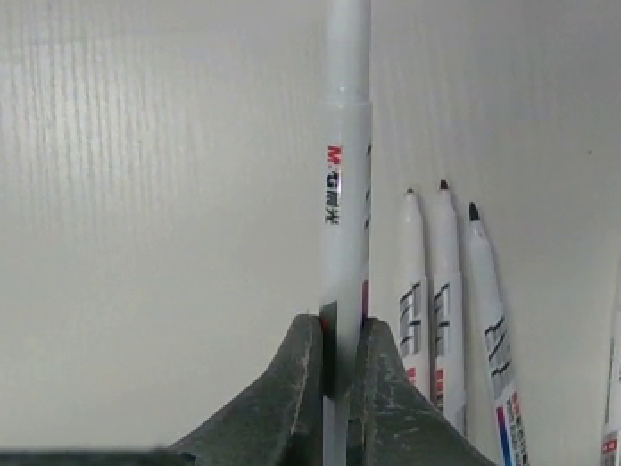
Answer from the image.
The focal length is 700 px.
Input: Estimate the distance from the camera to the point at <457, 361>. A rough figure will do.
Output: 0.24 m.
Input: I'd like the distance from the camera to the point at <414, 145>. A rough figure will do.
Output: 0.25 m.
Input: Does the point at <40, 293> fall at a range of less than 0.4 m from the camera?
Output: Yes.
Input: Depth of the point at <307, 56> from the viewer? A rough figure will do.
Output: 0.26 m.
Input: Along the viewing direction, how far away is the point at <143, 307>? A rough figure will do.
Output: 0.26 m.
